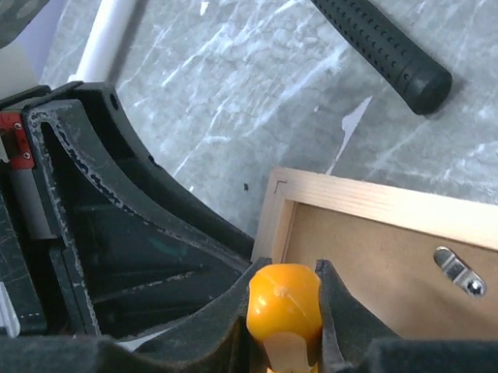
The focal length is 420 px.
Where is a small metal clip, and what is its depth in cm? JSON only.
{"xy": [458, 271], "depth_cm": 15.5}
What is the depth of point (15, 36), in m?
0.159
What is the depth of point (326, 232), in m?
0.198
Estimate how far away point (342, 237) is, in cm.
19.2
